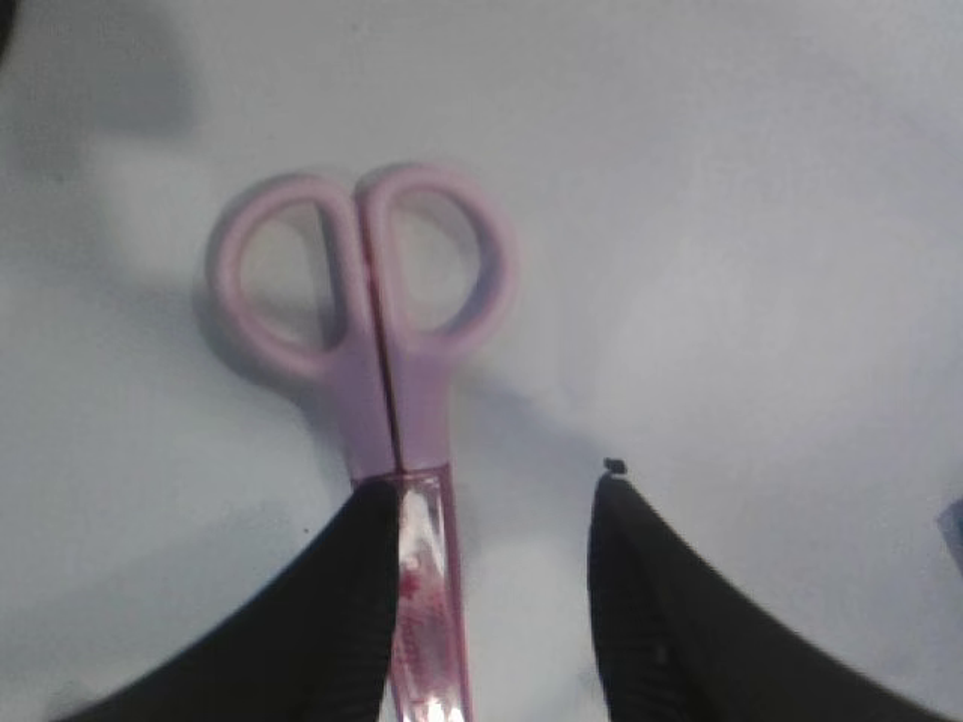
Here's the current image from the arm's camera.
Which way should you move, and how far in each direction, so you point directly at the pink scissors @ x=369, y=324? Roughly is fine. Answer in a sentence. The horizontal and vertical correction to target the pink scissors @ x=369, y=324 is 23 mm to the left and 26 mm up.
What's the z-distance of the pink scissors @ x=369, y=324 from the camera? Roughly is fine. Answer in a sentence. Measured from the camera, the pink scissors @ x=369, y=324 is 136 mm away.
